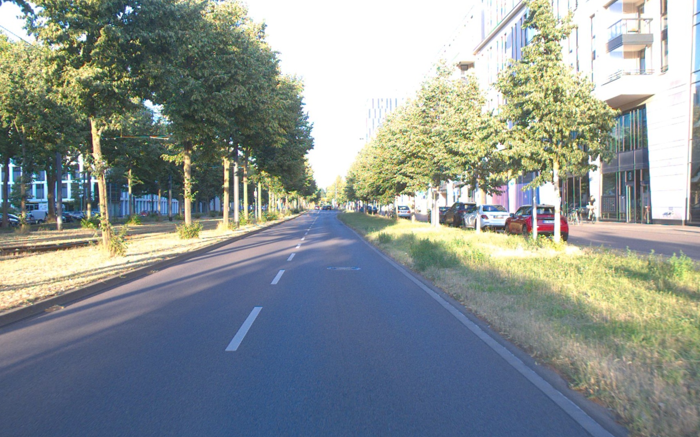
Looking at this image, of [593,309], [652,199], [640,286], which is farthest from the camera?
[652,199]

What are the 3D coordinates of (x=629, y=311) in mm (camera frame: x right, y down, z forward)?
(3482, 1095, 8229)

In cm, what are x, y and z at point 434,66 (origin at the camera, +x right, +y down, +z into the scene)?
(483, -827, 3742)

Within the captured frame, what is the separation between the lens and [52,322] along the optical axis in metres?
8.73

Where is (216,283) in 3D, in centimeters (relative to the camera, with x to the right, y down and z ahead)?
(-273, 125, 1334)

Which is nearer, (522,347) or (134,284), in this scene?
(522,347)

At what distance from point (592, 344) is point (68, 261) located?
49.2ft

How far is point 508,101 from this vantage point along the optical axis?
18.5 metres

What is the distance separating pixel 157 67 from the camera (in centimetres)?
1791

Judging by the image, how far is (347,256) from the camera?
21.0m

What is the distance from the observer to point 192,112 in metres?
24.3

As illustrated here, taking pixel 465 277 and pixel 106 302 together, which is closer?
pixel 106 302

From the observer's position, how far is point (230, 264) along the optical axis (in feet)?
58.5

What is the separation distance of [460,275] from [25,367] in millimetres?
8639

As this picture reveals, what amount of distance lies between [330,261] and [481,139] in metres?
5.52

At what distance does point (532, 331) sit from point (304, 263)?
10.9 meters

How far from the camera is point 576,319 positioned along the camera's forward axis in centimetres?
791

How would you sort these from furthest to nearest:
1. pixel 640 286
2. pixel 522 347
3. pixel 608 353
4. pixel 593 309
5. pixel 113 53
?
1. pixel 113 53
2. pixel 640 286
3. pixel 593 309
4. pixel 522 347
5. pixel 608 353

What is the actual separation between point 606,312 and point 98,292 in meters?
8.31

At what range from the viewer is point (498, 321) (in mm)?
8415

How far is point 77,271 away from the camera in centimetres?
1453

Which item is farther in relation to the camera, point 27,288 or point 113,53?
point 113,53

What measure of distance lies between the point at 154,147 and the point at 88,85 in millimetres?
40846
